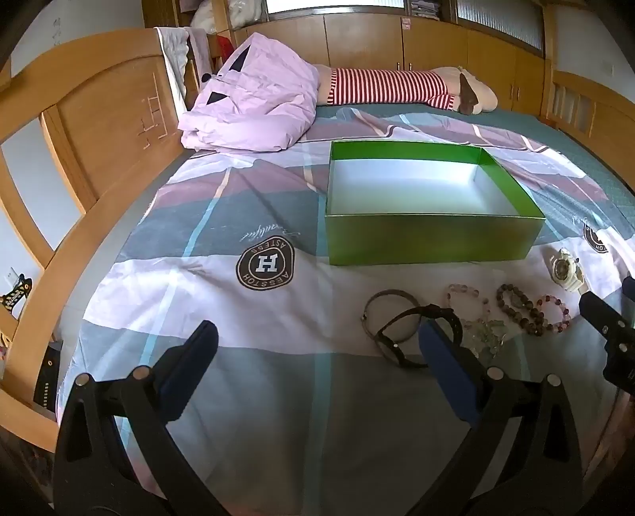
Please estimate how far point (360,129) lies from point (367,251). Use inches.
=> 19.7 in
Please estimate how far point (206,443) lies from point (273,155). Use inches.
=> 21.9 in
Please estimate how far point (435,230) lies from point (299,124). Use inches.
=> 19.3 in
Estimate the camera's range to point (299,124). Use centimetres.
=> 56.9 cm
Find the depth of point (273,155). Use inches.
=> 21.2 in
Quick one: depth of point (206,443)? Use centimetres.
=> 14.9 cm
